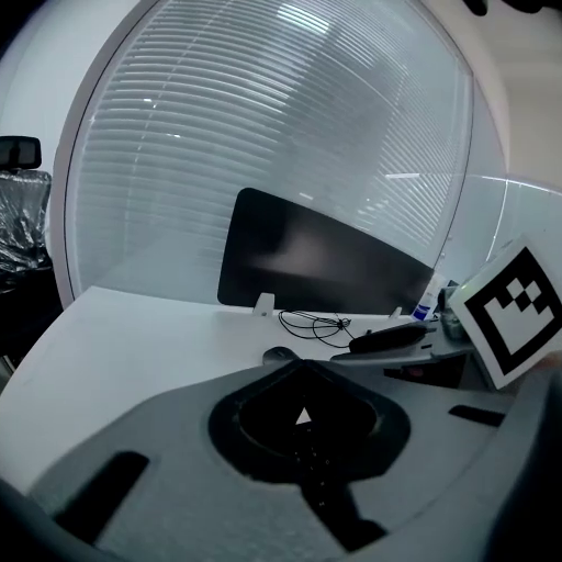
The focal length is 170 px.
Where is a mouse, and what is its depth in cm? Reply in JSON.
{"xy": [278, 355], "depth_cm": 25.9}
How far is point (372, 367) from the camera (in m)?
0.12
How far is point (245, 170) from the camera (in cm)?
27.6
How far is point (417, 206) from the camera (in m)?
0.48
